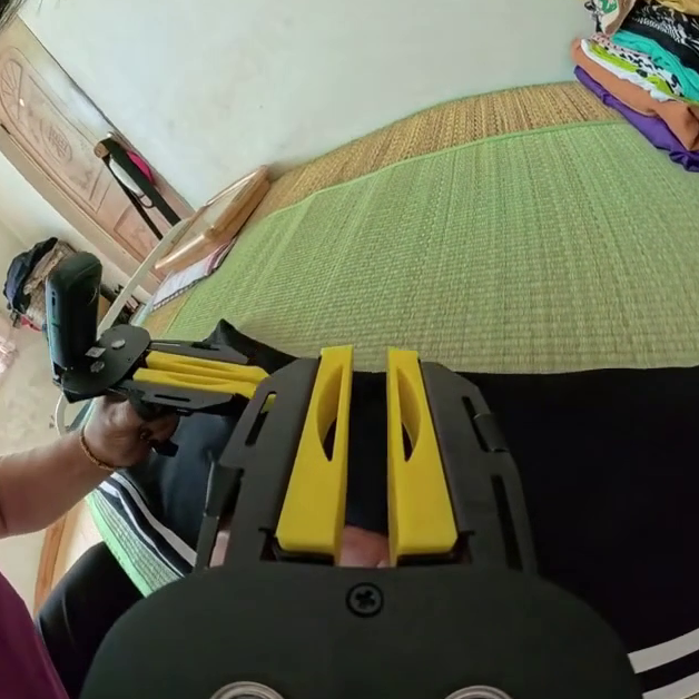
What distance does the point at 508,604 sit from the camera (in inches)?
1.54

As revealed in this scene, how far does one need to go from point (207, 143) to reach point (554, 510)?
4.578 feet

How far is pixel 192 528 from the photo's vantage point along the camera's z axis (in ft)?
1.052

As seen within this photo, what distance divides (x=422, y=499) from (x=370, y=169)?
74.4 cm

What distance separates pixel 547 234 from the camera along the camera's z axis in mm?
315

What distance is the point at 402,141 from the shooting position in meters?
0.671

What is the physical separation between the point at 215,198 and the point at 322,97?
1.933 ft

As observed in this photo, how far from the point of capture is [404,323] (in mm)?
351

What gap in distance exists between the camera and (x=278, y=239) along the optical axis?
684 millimetres

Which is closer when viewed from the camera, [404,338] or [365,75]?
[404,338]

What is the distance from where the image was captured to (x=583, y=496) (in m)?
0.164

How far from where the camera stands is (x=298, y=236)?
63.2cm

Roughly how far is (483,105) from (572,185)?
462 mm

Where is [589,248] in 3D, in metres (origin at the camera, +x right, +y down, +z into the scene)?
(0.264, -0.114, 0.272)

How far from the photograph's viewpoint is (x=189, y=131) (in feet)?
3.105

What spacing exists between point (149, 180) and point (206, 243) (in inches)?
30.15

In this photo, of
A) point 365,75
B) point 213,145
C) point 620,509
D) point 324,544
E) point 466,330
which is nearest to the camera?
point 324,544

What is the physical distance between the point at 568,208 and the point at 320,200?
538 mm

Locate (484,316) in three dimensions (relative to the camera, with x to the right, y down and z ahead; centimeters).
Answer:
(13.9, -3.4, 30.1)

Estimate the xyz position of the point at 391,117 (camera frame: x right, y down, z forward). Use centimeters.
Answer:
(11.5, -69.2, 77.7)

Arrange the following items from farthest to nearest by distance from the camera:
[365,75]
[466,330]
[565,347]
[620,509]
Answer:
[365,75]
[466,330]
[565,347]
[620,509]

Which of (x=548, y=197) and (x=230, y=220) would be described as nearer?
(x=548, y=197)
